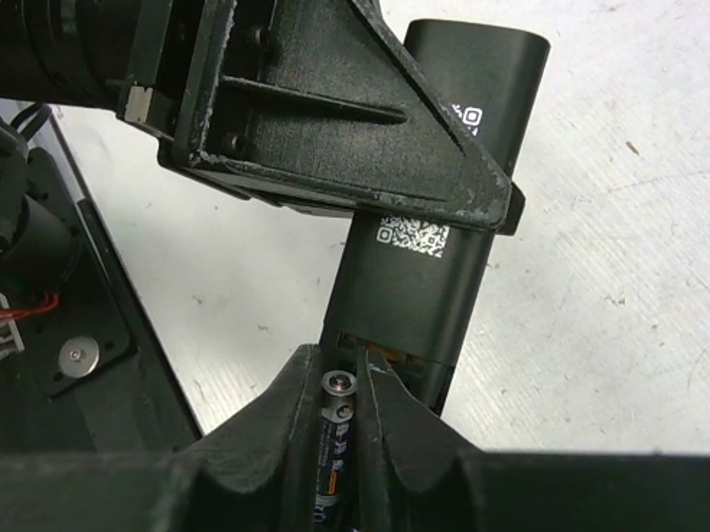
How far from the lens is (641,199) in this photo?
378mm

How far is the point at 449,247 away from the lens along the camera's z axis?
0.148 meters

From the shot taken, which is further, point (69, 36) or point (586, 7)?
point (586, 7)

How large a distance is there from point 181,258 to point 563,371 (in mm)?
268

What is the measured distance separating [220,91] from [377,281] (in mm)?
64

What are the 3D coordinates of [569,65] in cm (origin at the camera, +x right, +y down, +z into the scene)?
(15.9, -14.8, 42.6)

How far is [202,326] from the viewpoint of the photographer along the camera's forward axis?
385 millimetres

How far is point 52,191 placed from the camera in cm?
43.3

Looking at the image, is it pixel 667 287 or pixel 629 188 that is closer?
pixel 667 287

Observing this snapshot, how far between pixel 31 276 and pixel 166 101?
28.6cm

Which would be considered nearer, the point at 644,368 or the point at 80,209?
the point at 644,368

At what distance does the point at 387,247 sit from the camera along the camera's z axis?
153 mm

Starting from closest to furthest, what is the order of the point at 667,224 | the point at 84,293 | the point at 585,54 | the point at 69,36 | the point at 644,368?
1. the point at 69,36
2. the point at 644,368
3. the point at 667,224
4. the point at 84,293
5. the point at 585,54

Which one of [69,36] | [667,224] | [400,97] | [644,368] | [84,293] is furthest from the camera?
[84,293]

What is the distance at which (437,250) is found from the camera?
0.149 m

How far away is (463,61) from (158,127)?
8.2 centimetres

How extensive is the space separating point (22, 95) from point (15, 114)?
12.20 inches

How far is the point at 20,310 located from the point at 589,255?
372 mm

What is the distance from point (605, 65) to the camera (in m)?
0.422

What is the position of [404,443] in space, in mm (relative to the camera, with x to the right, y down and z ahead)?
(7, 26, 83)

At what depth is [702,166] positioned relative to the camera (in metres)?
0.381

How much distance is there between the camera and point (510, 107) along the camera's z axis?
14.8 cm

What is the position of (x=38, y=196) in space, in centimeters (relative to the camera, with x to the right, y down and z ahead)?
(-24.2, -5.3, 43.1)
